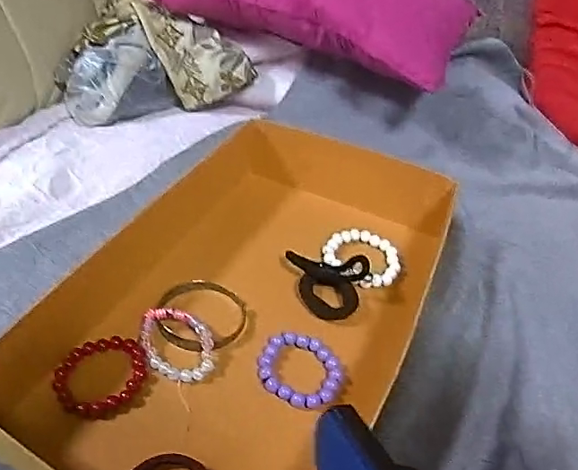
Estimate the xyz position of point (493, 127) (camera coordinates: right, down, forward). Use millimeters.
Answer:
(274, -136, 680)

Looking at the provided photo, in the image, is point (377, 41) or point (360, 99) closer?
point (377, 41)

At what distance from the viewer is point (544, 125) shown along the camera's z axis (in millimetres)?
765

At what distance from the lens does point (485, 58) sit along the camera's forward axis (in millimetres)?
767

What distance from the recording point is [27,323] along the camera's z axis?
0.287 meters

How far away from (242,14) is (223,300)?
418 millimetres

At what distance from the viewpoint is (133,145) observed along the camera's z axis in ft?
1.916

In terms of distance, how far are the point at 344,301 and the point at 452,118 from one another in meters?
0.387

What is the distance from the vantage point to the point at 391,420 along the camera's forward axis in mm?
330

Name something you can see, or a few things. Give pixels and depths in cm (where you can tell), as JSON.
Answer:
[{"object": "white pearl bracelet", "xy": [366, 256]}, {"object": "red bead bracelet", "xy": [102, 375]}, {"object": "purple bead bracelet", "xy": [301, 370]}, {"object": "metal bangle", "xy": [202, 309]}, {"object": "orange box", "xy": [370, 344], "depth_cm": 37.8}, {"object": "magenta pillow", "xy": [317, 12], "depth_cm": 60.5}]

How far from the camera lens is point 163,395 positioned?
320 mm

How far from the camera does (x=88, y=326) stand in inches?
13.58

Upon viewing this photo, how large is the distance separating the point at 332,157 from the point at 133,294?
221 millimetres

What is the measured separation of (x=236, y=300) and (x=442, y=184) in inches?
8.18

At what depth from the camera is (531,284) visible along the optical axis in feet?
1.527

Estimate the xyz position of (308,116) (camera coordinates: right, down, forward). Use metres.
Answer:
(0.028, -0.144, 0.672)

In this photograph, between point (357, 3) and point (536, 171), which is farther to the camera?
point (536, 171)

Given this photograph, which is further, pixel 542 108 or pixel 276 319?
pixel 542 108
